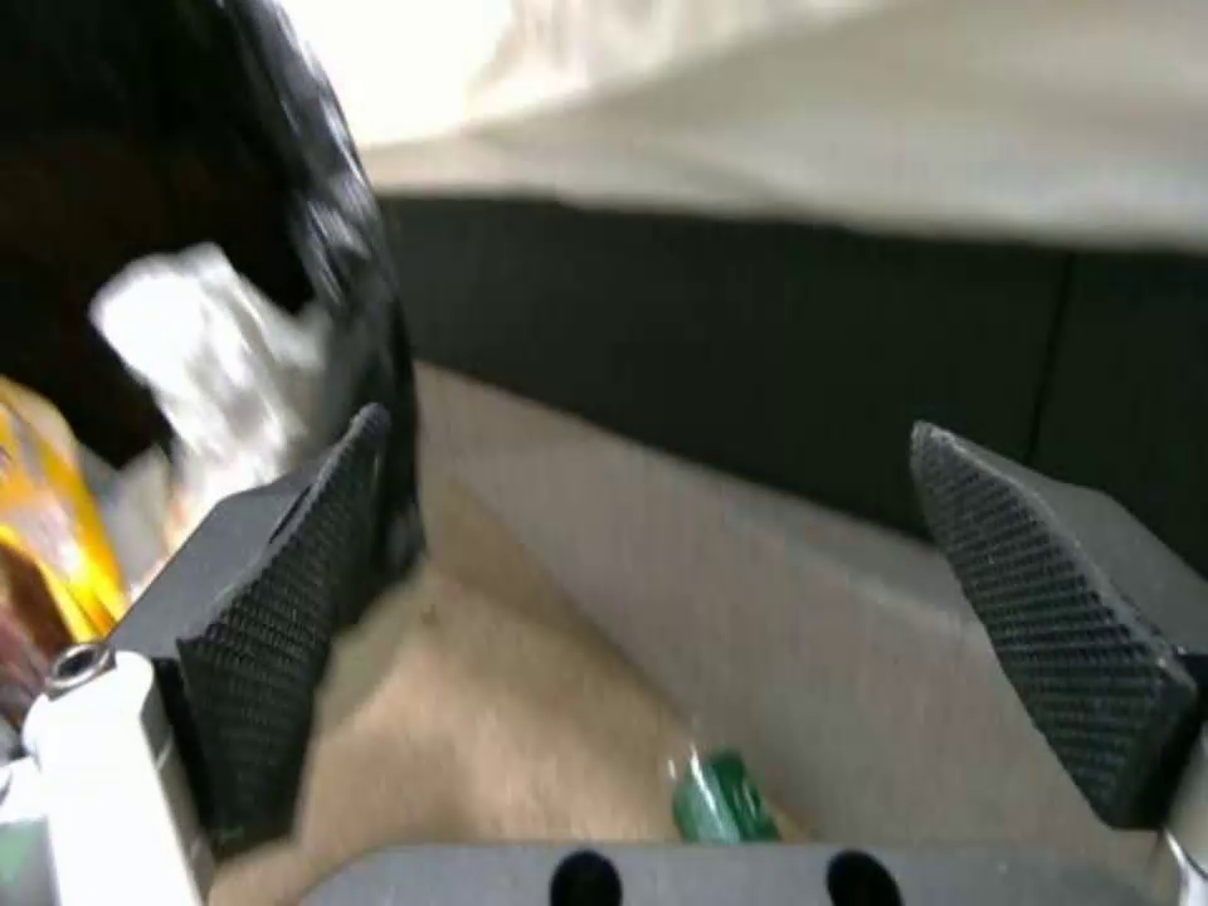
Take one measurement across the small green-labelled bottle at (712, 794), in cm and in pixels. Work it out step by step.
Real span ≈ 5.7 cm
Opposite edges: (672, 796), (760, 793)
Span in the image = √((760 − 672)² + (796 − 793)²) = 88 px
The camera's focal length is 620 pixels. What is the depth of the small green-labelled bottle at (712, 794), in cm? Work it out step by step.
Distance from the camera = focal length × real span ÷ span in the image = 620 × 5.7 ÷ 88 = 40.2 cm
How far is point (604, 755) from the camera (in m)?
0.46
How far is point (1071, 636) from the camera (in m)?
0.08
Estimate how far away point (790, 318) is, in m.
0.31
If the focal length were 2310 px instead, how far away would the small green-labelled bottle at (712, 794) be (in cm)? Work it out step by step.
Distance from the camera = focal length × real span ÷ span in the image = 2310 × 5.7 ÷ 88 = 149.6 cm
